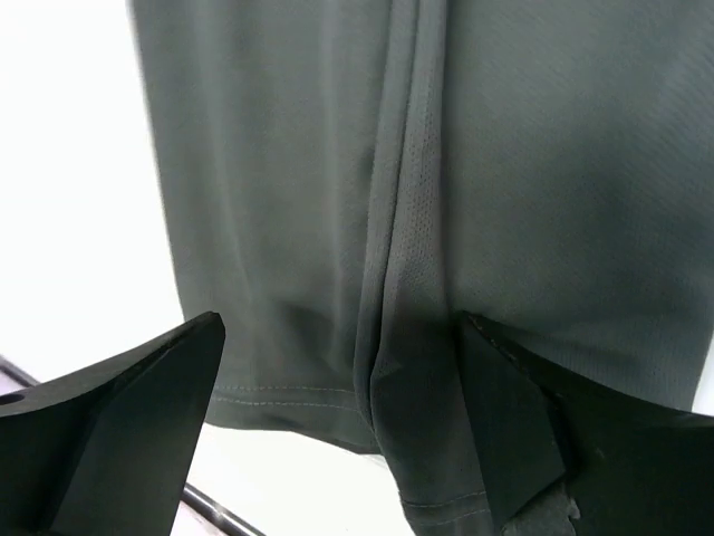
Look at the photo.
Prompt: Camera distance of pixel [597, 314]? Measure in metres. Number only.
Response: 0.124

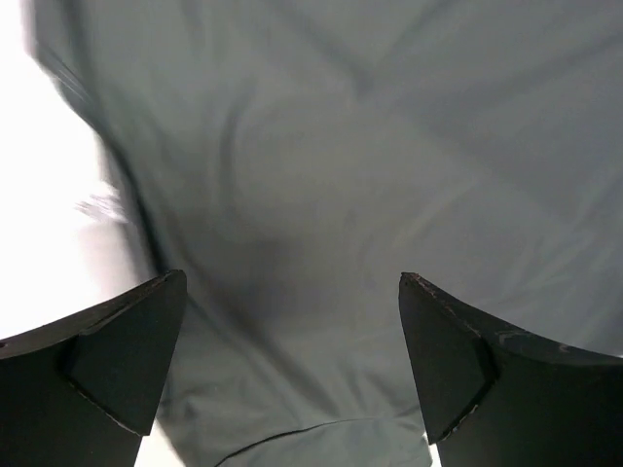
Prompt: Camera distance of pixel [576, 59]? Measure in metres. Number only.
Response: 0.255

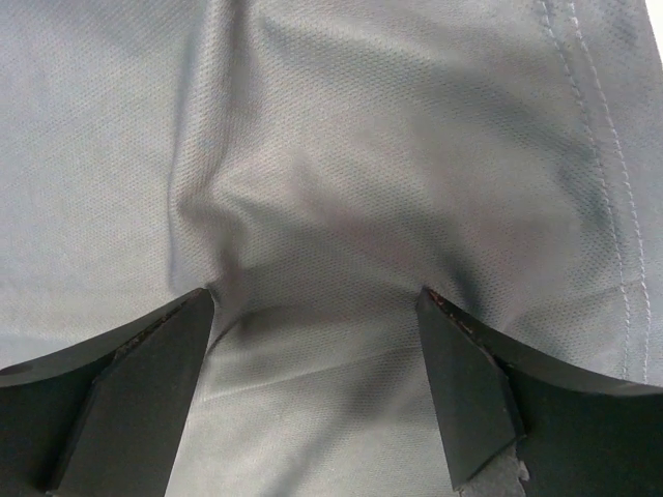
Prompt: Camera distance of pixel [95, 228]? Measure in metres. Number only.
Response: 0.162

